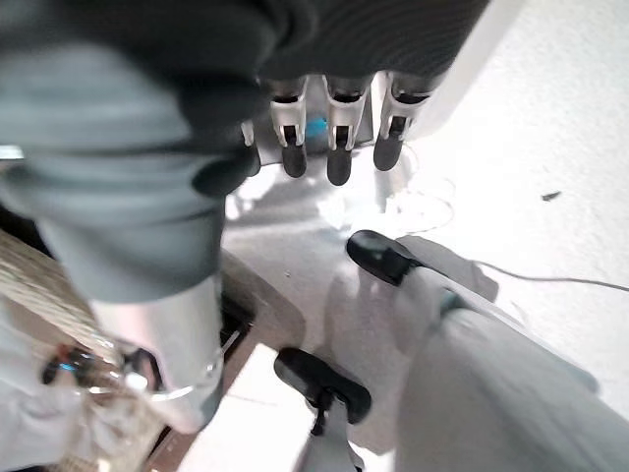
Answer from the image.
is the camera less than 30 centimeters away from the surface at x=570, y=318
no
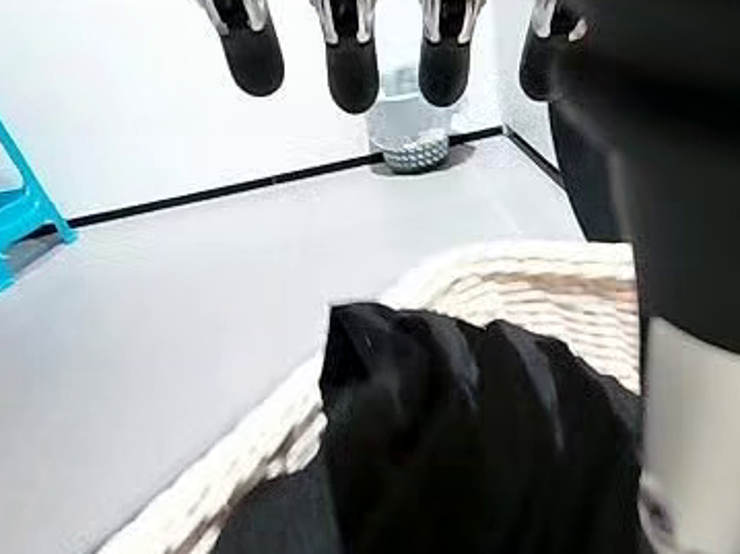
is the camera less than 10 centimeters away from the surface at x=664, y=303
yes
